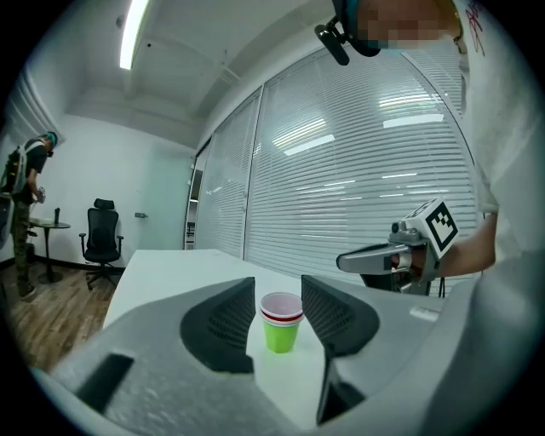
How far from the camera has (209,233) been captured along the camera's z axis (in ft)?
3.931

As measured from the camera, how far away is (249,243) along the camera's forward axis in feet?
2.603

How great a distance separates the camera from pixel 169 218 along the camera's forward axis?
1.903 meters

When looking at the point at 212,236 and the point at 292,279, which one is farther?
the point at 212,236

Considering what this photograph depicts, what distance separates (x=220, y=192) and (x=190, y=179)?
1.690 meters

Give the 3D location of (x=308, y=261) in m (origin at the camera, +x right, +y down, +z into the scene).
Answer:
(0.136, 0.207, 0.550)

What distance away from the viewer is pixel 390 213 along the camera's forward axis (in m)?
0.373

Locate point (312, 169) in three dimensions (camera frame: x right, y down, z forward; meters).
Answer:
(0.167, -0.222, 0.589)

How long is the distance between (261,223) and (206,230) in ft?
2.721

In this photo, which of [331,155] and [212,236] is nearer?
[331,155]

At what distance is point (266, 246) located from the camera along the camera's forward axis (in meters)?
0.710

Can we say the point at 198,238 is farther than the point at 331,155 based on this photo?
Yes

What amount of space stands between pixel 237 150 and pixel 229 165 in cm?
15.7

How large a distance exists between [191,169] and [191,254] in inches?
85.56

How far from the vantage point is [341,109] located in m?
0.509

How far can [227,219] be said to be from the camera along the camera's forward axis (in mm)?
983

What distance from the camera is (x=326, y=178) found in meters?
0.543

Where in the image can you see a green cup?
[280,333]
